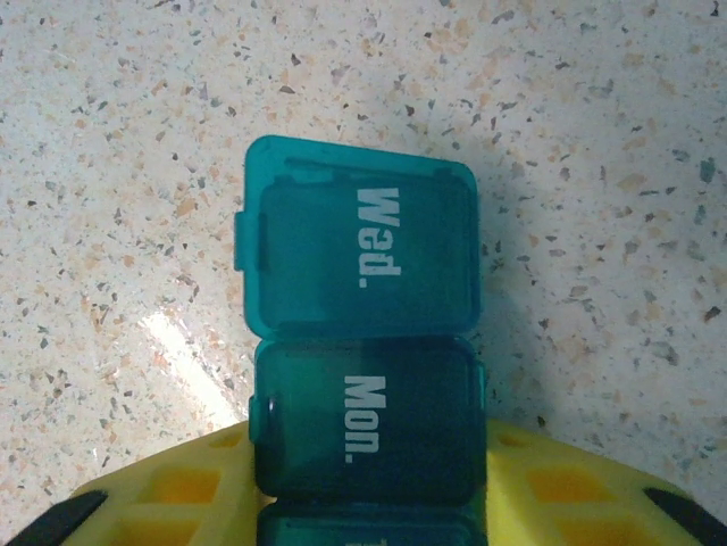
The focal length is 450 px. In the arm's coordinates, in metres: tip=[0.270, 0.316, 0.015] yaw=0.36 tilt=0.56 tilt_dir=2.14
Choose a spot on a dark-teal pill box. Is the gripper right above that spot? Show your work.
Dark-teal pill box: pixel (364, 342)
Spot straight below the gripper: (371, 442)
Gap right in the image ≈ 0.001 m
Gap up in the image ≈ 0.022 m
Image right, in the arm's axes = (cos(yaw), sin(yaw)) = (cos(0.36), sin(0.36)) = (0.936, 0.352)
Image up, in the arm's axes = (-sin(yaw), cos(yaw)) = (-0.352, 0.936)
Move = gap right × image right + gap up × image up = 0.001 × (0.936, 0.352) + 0.022 × (-0.352, 0.936) = (-0.007, 0.021) m
Goal = tip + move = (0.270, 0.316) + (-0.007, 0.021) = (0.263, 0.337) m
Distance to move = √((-0.007)² + 0.021²) = 0.022 m
Lined up (within 0.02 m)? 0.022 ≥ 0.02, so no
